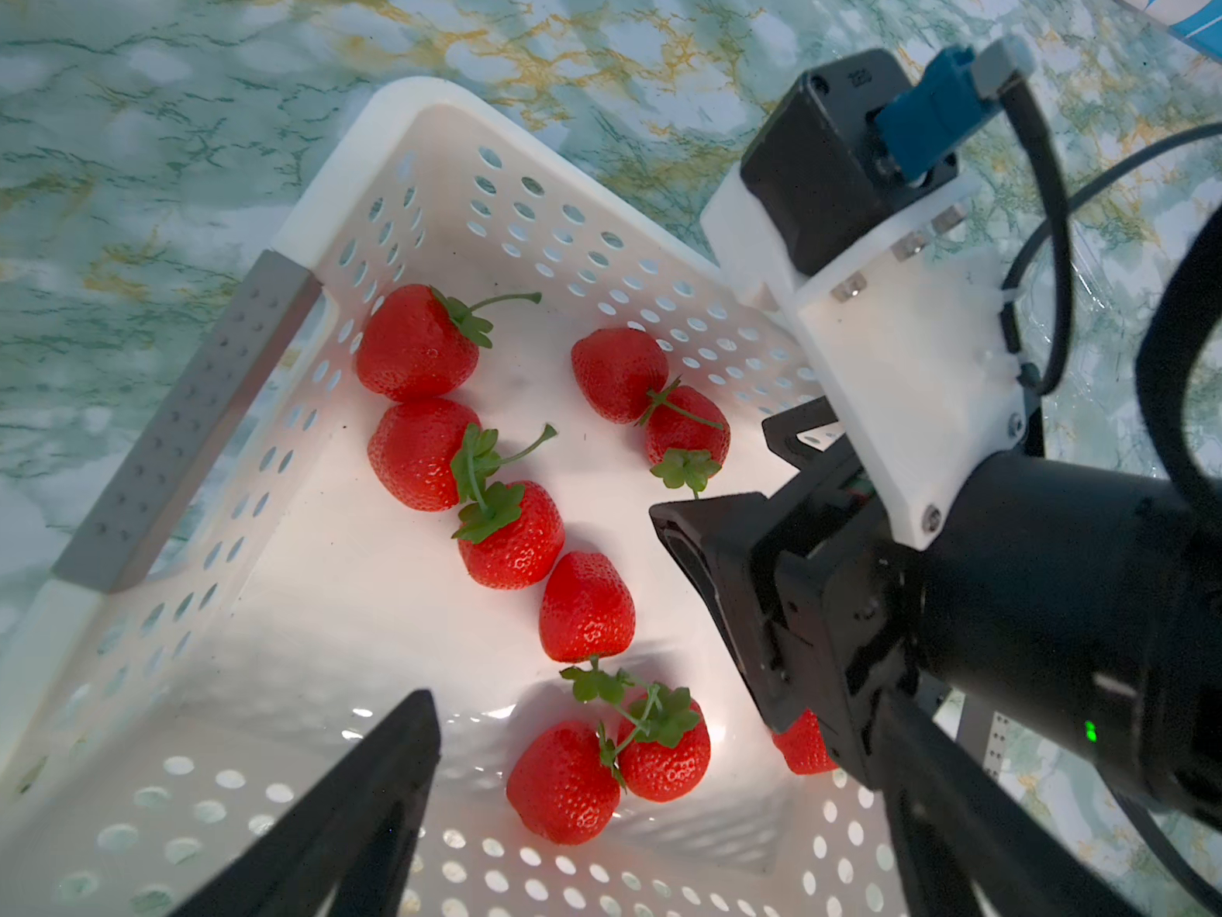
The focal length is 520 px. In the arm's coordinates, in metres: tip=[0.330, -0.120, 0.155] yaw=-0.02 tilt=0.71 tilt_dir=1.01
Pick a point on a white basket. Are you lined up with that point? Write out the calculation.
White basket: at (174, 701)
Where the gripper would land if lowered vertically: (510, 589)
Gap right in the image ≈ -0.112 m
Gap up in the image ≈ -0.028 m
Image right, in the arm's axes = (cos(yaw), sin(yaw)) = (cos(-0.02), sin(-0.02)) = (1.000, -0.020)
Image up, in the arm's axes = (-sin(yaw), cos(yaw)) = (0.020, 1.000)
Move = gap right × image right + gap up × image up = -0.112 × (1.000, -0.020) + (-0.028) × (0.020, 1.000) = (-0.113, -0.026) m
New position = tip + move = (0.330, -0.120) + (-0.113, -0.026) = (0.217, -0.146) m
Length of the move = √((-0.113)² + (-0.026)²) = 0.116 m
Lined up (within 0.02 m)? 0.116 ≥ 0.02, so no
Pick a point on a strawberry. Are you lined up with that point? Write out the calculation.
Strawberry: at (422, 337)
Where the gripper would land if lowered vertically: (510, 589)
Gap right in the image ≈ -0.041 m
Gap up in the image ≈ 0.092 m
Image right, in the arm's axes = (cos(yaw), sin(yaw)) = (cos(-0.02), sin(-0.02)) = (1.000, -0.020)
Image up, in the arm's axes = (-sin(yaw), cos(yaw)) = (0.020, 1.000)
Move = gap right × image right + gap up × image up = -0.041 × (1.000, -0.020) + 0.092 × (0.020, 1.000) = (-0.039, 0.093) m
New position = tip + move = (0.330, -0.120) + (-0.039, 0.093) = (0.291, -0.027) m
Length of the move = √((-0.039)² + 0.093²) = 0.101 m
Lined up (within 0.02 m)? 0.101 ≥ 0.02, so no
